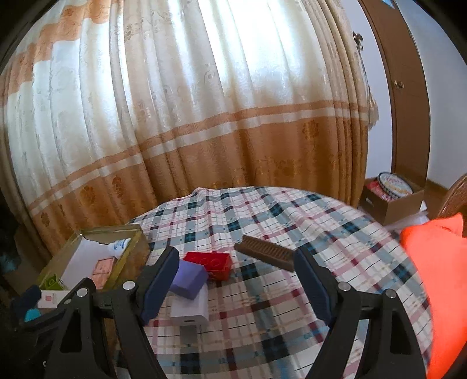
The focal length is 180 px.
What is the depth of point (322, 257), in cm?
20.0
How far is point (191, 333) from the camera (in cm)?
14.7
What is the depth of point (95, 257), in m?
0.260
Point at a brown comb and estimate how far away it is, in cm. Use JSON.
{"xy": [267, 253], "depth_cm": 21.8}
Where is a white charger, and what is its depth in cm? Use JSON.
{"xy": [191, 307], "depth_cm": 15.7}
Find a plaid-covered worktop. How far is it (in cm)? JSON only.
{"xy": [292, 215], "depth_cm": 28.4}
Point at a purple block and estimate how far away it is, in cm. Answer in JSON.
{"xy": [188, 276], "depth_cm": 17.2}
